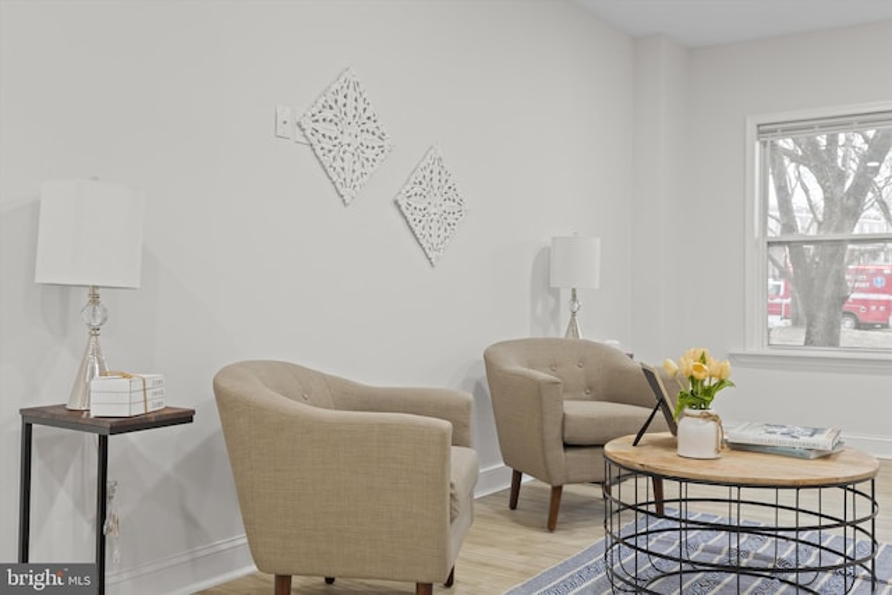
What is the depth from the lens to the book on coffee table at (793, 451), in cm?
271.4
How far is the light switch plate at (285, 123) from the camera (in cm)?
320.1
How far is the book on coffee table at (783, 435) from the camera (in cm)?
277.1
